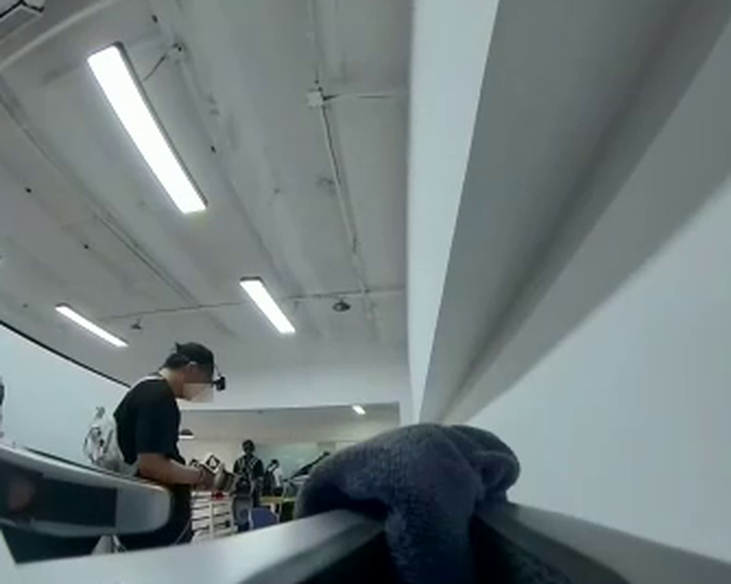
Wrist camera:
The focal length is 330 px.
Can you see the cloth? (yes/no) yes
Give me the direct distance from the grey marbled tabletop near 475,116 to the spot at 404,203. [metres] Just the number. grey marbled tabletop not found
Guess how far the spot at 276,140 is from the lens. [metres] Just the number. 2.30
